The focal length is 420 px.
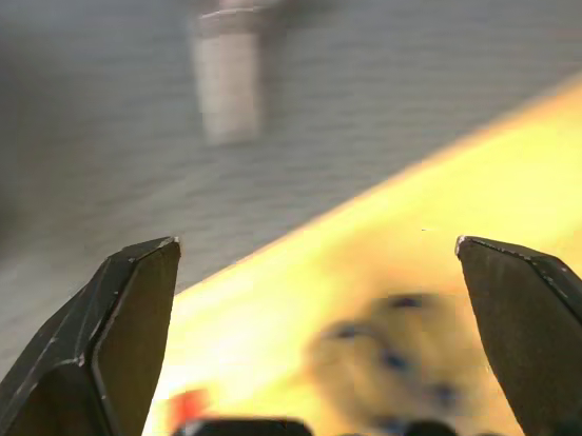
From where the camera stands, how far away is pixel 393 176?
0.35 m

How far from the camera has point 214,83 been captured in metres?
0.24

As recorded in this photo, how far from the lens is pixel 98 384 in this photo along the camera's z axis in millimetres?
62

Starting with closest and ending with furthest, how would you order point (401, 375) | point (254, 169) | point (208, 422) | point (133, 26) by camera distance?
point (208, 422) < point (133, 26) < point (401, 375) < point (254, 169)

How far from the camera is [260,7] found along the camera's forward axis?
21.8 cm

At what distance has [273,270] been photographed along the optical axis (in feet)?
1.05

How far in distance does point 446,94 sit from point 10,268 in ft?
1.09

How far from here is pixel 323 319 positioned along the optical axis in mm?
282

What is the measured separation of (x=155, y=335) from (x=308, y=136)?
0.23 m

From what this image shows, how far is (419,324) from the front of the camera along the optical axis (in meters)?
0.26

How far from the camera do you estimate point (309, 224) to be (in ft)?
1.11

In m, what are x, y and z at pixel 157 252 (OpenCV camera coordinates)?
(-0.028, 0.007, 0.087)

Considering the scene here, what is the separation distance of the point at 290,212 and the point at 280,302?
0.238 feet

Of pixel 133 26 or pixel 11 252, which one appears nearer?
pixel 133 26

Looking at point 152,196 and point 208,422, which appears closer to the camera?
point 208,422

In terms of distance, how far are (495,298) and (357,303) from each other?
0.644 feet

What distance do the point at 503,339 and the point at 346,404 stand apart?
178mm

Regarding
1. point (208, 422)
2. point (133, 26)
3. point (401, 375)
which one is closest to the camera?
point (208, 422)

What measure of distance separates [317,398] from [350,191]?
0.540 feet

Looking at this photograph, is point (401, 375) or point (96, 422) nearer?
point (96, 422)

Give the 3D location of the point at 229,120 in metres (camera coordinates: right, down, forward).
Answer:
(-0.038, -0.060, 0.255)

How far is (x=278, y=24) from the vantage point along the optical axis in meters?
0.23

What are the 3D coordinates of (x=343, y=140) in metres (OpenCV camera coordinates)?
(0.038, -0.057, 0.306)
